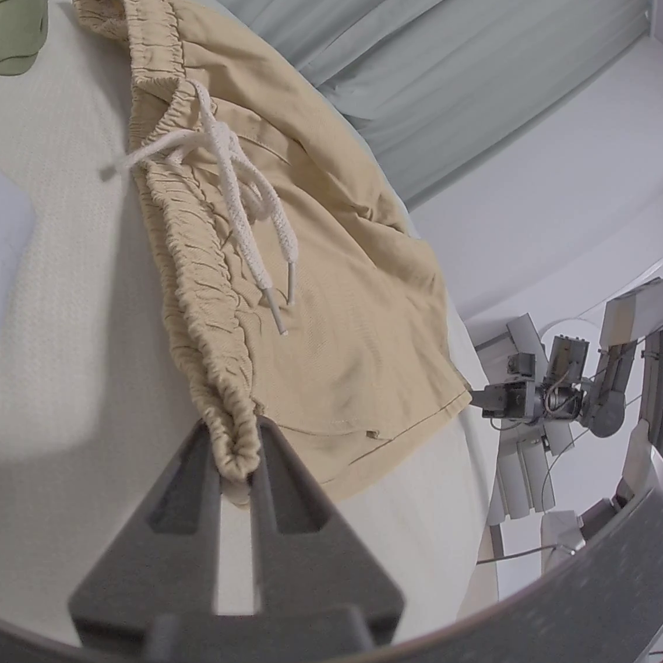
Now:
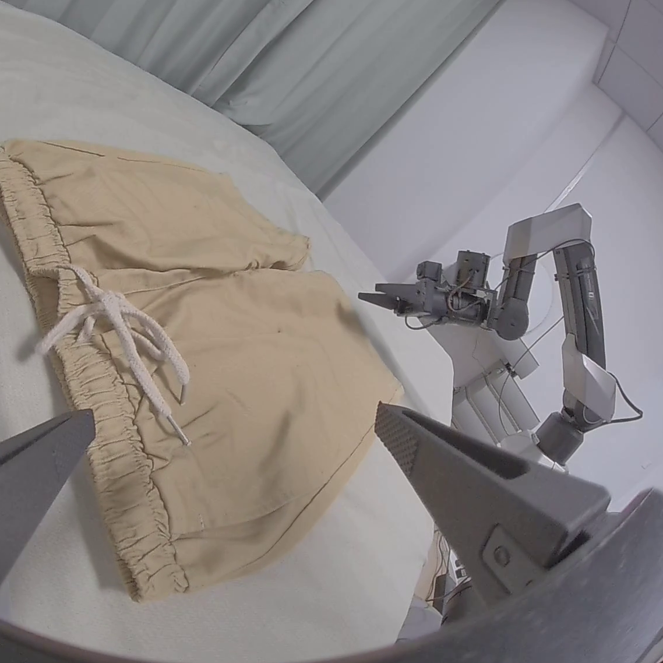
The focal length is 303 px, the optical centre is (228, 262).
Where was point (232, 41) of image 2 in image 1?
[352, 23]
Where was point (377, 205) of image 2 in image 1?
[461, 233]
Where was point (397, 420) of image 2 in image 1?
on the gripper
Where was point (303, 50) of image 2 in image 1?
[423, 50]
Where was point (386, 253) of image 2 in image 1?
[458, 286]
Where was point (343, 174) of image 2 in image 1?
[433, 192]
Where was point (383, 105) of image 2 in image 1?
[491, 128]
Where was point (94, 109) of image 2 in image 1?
hidden
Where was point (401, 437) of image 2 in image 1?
on the gripper
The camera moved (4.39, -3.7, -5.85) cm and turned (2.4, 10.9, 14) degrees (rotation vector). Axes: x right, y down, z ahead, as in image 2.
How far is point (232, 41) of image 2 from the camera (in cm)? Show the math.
Match in image 1: (352, 23)
Lens distortion: too large to triangulate
Estimated depth: about 110.2 cm
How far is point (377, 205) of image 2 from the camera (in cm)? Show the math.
Match in image 1: (461, 233)
Lens distortion: too large to triangulate
Estimated depth: about 206.7 cm
